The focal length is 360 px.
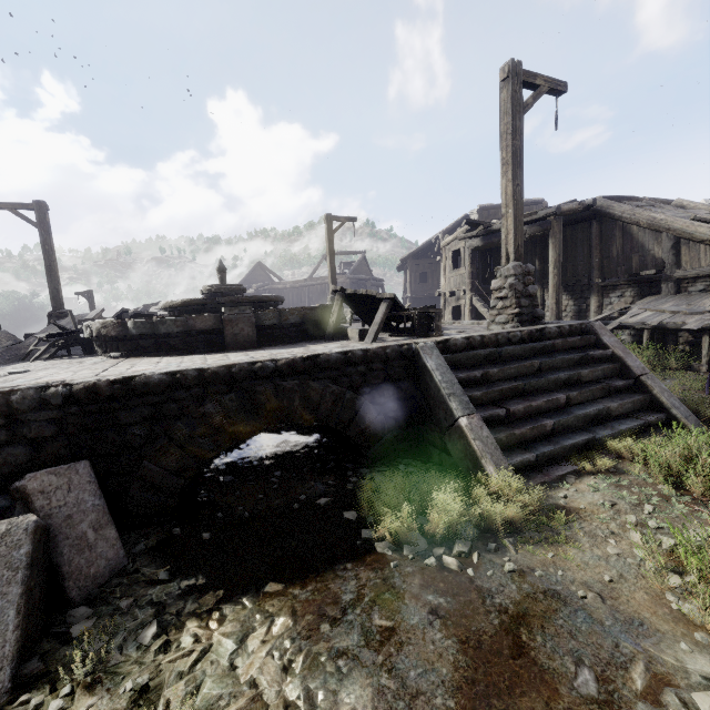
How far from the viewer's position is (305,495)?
4.20m

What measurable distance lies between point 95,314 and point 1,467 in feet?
25.1

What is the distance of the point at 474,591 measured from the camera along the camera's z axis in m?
2.64

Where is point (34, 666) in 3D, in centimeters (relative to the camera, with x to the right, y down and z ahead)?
(-205, 200, 228)

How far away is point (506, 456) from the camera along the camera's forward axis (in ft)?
14.1

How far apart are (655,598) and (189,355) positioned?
659cm

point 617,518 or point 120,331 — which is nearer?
point 617,518

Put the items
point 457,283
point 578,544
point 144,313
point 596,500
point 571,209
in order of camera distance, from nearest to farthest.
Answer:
1. point 578,544
2. point 596,500
3. point 144,313
4. point 571,209
5. point 457,283

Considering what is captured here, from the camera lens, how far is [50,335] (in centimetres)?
755

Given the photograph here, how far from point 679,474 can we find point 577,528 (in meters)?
1.62

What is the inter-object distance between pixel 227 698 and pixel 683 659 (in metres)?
2.64

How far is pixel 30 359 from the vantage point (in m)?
7.18

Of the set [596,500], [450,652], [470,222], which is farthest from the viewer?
[470,222]

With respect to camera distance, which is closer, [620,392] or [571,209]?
[620,392]

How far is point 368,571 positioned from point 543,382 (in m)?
3.78

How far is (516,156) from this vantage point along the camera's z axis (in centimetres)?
653

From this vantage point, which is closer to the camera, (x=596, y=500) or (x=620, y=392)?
(x=596, y=500)

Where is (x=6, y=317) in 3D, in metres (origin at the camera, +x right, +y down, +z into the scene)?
(-59.55, -6.34, 60.59)

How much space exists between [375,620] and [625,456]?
3.94 metres

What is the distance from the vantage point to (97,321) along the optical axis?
691 centimetres

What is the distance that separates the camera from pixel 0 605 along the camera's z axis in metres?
2.34

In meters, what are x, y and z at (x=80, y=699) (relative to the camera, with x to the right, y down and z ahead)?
(-1.60, 2.01, 2.07)

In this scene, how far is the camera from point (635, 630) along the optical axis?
7.41 feet
